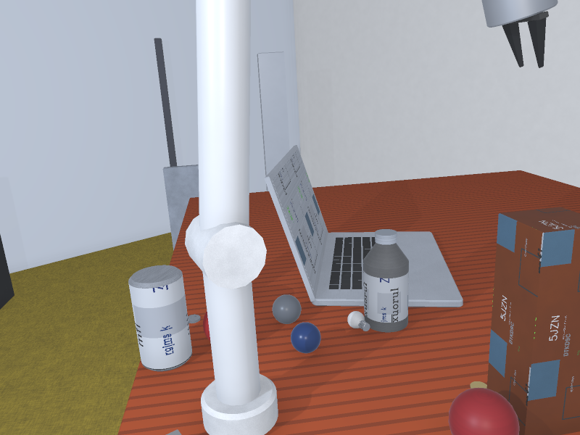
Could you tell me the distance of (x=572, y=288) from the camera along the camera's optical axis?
16.64 inches

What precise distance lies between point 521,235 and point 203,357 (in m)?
0.418

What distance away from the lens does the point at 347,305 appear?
752mm

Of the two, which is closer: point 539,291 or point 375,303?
point 539,291

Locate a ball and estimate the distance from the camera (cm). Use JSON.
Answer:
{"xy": [286, 309], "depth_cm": 68.8}

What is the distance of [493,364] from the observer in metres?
0.502

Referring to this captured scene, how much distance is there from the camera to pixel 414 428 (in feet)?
1.597

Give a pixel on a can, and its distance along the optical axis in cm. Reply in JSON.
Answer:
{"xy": [161, 317], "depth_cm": 58.6}

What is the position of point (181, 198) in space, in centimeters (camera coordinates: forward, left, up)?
(213.0, 48.2, 8.5)

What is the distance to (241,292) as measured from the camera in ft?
1.490

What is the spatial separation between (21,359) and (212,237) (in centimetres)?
227.1

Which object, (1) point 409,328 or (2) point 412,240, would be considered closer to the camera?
(1) point 409,328

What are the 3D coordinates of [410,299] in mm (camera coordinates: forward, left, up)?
(740, -186, -126)

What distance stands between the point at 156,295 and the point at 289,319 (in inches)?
8.02

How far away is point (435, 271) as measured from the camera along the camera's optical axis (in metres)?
0.836

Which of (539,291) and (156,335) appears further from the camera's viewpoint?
(156,335)

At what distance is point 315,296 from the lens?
76.6 cm

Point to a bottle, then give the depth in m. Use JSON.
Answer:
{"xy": [386, 284], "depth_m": 0.651}

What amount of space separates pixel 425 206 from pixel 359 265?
48.2 centimetres

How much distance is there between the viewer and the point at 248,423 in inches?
18.58
